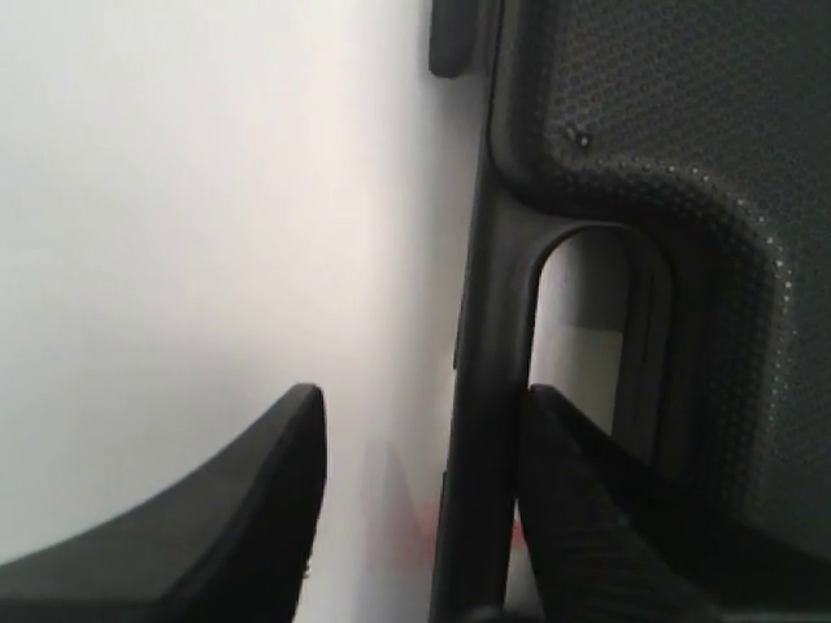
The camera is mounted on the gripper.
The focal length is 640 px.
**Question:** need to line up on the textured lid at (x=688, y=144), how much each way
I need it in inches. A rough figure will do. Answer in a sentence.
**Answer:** You'd go 2 inches to the right and 2 inches up.

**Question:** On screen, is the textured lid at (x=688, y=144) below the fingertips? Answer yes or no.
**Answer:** No.

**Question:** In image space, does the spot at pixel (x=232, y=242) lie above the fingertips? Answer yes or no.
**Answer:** Yes.

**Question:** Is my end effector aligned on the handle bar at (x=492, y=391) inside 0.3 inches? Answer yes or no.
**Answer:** No.

